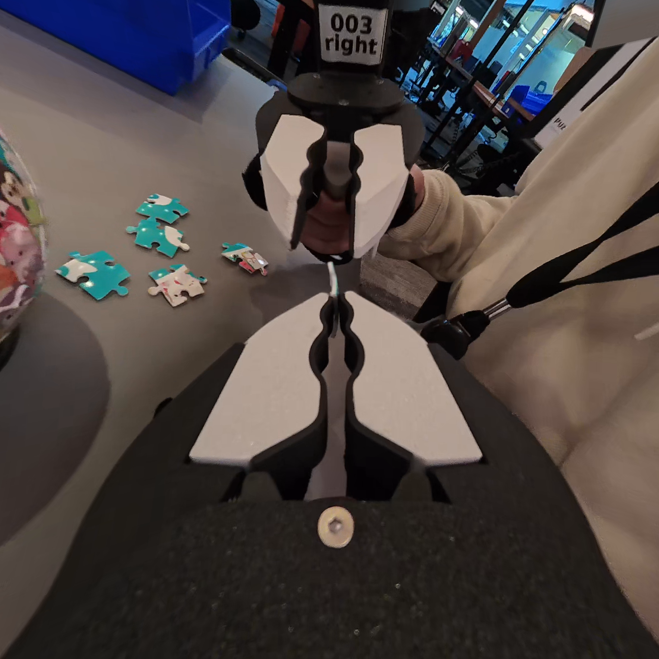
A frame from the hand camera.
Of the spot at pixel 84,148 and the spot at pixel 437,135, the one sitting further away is the spot at pixel 437,135.
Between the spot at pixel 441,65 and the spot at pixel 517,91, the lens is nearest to the spot at pixel 517,91.
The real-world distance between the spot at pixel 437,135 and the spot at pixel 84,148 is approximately 3.7 m.
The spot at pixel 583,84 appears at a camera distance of 0.5 m.
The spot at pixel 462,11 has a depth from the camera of 4.3 m.
